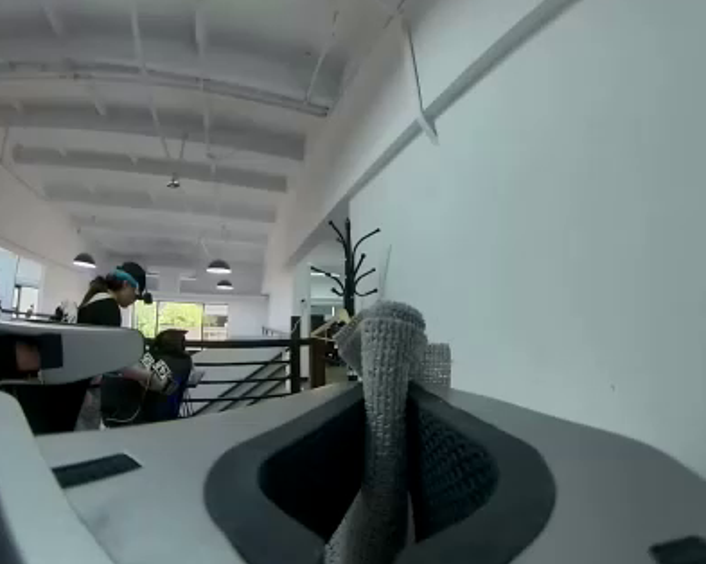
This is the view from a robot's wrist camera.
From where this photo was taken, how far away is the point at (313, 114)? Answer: 2.63 m.
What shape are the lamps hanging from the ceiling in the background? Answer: They are shaped like shallow domes.
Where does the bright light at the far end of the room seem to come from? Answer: It looks like daylight coming in through the windows.
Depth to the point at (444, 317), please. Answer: 1.05 m.
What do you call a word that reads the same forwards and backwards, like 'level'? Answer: It is called a palindrome.
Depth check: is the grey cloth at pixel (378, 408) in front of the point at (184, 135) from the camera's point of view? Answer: Yep.
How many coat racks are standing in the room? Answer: One
